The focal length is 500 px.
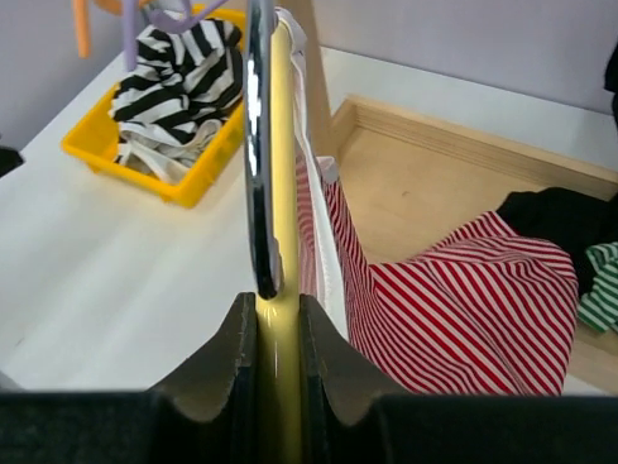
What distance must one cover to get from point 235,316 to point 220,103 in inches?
26.47

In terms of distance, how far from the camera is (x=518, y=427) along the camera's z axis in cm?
3.2

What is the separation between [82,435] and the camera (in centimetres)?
3.1

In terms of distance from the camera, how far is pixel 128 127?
0.682 metres

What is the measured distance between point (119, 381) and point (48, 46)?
622 mm

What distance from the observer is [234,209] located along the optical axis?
27.60 inches

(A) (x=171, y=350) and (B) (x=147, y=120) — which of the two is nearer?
(A) (x=171, y=350)

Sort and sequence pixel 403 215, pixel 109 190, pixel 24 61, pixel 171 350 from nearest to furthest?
1. pixel 171 350
2. pixel 403 215
3. pixel 109 190
4. pixel 24 61

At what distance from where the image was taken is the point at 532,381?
0.449 meters

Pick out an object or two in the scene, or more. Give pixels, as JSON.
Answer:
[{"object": "yellow hanger", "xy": [283, 181]}]

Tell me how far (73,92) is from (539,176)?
823 mm

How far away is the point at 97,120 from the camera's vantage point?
77.6 cm

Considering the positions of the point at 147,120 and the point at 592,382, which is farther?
the point at 147,120

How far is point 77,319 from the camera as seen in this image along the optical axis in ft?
2.103

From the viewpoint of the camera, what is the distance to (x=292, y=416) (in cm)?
10.7

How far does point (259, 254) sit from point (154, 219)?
0.630 meters

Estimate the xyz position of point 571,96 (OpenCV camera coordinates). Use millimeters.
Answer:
(368, -189, 707)

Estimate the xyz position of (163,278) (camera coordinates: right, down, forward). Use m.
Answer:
(-0.195, 0.063, 0.655)
